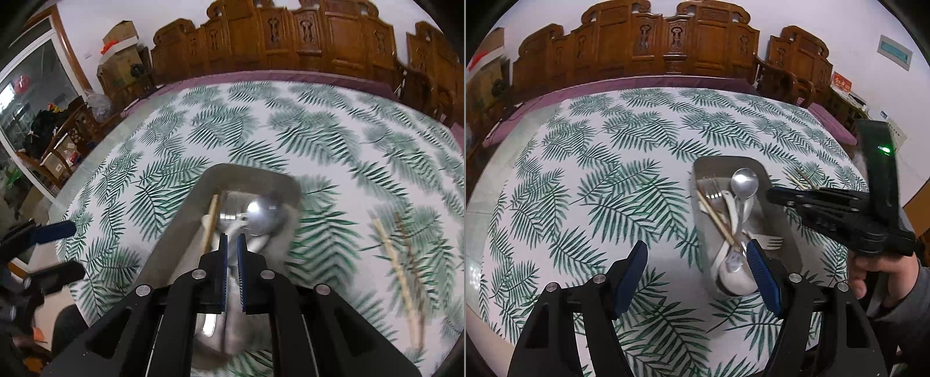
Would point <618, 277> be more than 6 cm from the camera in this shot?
yes
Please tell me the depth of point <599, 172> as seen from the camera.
~30.4 cm
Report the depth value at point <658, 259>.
~22.9 cm
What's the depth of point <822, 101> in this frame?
~118.5 cm
